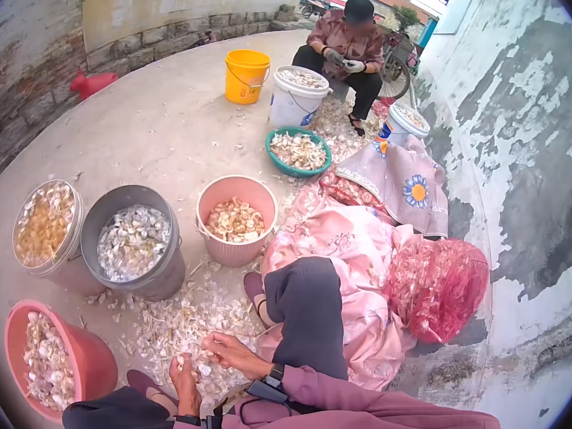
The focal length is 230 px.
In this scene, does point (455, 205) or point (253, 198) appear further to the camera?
point (455, 205)

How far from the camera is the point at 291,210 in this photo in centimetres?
99.8

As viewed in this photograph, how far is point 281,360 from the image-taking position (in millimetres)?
362

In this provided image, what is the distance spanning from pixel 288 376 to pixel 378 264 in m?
0.512

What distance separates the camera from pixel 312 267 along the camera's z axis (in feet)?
1.227

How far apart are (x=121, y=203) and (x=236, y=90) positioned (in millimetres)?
1023

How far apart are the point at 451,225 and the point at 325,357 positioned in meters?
0.963

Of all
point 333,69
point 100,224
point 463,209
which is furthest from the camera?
point 333,69

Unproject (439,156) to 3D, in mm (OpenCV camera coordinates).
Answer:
(1118, -410, 1347)

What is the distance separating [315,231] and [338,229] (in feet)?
0.344

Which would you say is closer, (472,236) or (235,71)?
(472,236)

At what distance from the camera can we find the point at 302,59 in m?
1.145

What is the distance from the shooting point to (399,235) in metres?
0.839

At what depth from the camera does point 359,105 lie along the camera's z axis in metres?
1.343

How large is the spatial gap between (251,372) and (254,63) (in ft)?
4.694

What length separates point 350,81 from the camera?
4.374ft

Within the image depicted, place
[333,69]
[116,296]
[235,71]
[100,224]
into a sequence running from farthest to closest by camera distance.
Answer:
[333,69] > [235,71] > [116,296] > [100,224]

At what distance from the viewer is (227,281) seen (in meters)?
0.778

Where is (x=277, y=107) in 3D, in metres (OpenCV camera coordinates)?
(-0.046, -0.583, 1.150)

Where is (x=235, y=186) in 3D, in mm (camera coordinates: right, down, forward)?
(-184, -101, 817)

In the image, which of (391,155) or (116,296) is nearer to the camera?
(116,296)

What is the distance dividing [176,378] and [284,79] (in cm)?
126.7

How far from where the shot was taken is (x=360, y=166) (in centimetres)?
100.7
